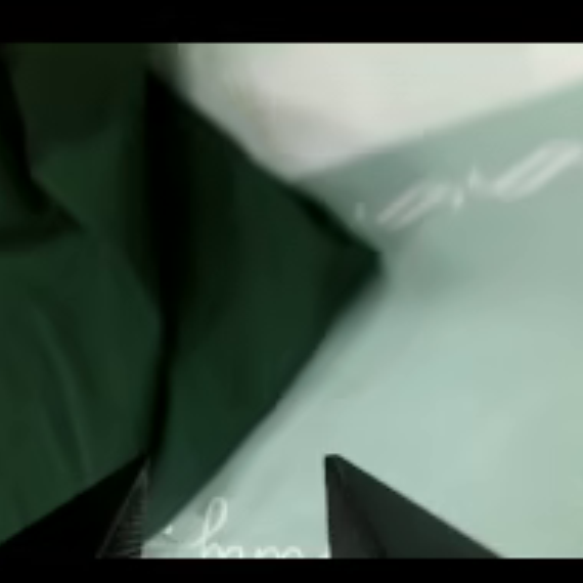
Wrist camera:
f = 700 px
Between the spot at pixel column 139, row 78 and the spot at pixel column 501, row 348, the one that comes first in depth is the spot at pixel column 501, row 348.
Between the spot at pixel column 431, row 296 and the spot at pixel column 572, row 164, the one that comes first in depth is the spot at pixel column 572, row 164.
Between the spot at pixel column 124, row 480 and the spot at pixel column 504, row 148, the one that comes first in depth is the spot at pixel column 124, row 480.
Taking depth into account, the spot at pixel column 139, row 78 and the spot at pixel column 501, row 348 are 15.3 cm apart.
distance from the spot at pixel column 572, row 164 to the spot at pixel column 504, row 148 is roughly 1.7 cm
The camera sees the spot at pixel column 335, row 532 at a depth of 18.0 cm.
